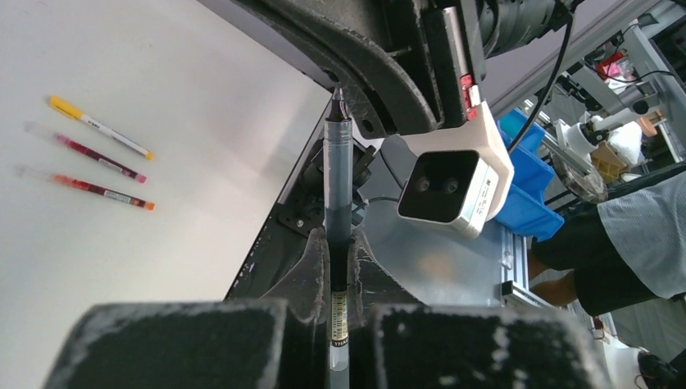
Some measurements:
Prompt: I wonder if the spot at pixel <103, 275> is further away from the camera than the spot at pixel <143, 129>.
1. Yes
2. No
Response: 2

Prompt: The spot at pixel <67, 52> further away than the spot at pixel <521, 273>?
1. Yes
2. No
Response: 2

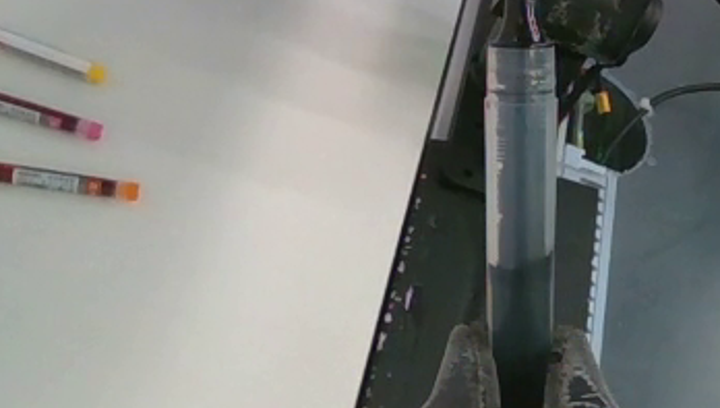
Prompt: I wonder if the spot at pixel <203, 150> is further away from the camera than the spot at pixel <32, 388>.
1. No
2. Yes
Response: 2

Prompt: The spot at pixel <67, 181> further away than the spot at pixel <582, 137>?
1. Yes
2. No
Response: 2

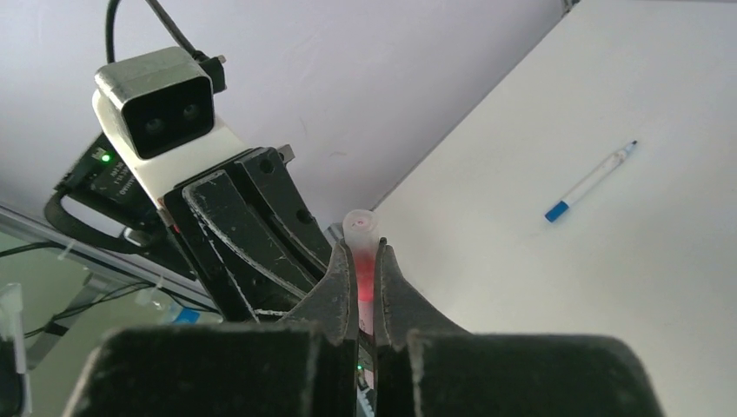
Prompt: I wonder if the spot at pixel <28, 195> is further away from the camera than the spot at pixel <212, 158>.
1. No
2. Yes
Response: 2

Prompt: The spot at pixel <223, 314> further away than the spot at pixel <692, 307>?
1. Yes
2. No
Response: 2

